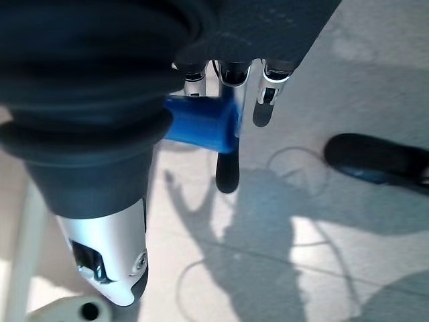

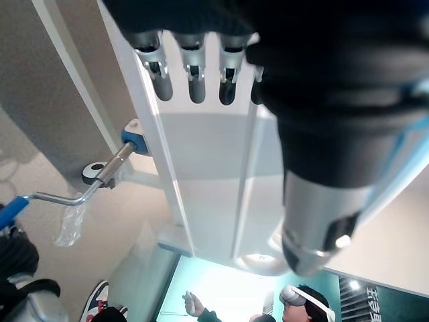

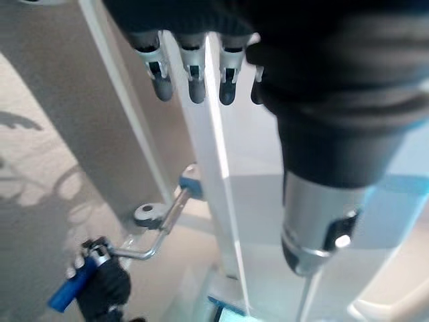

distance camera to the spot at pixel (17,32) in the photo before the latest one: 48 centimetres
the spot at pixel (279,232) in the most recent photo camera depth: 30 centimetres
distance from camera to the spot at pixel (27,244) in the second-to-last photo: 28 centimetres
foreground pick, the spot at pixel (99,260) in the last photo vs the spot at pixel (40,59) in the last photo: The spot at pixel (99,260) in the last photo
